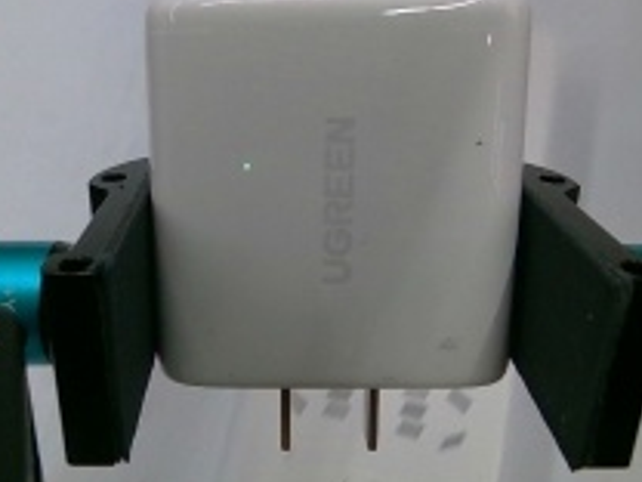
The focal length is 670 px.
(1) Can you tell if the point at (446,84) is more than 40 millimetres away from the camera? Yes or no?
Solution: yes
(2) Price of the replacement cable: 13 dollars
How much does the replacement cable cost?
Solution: 13 dollars
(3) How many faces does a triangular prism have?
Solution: A triangular prism has five faces.
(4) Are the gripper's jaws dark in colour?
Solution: Yes, the gripper's jaws are black.
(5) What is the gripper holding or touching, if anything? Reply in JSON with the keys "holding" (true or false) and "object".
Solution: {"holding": true, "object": "white charger"}
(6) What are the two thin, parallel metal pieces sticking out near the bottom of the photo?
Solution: They are the prongs of a power plug.
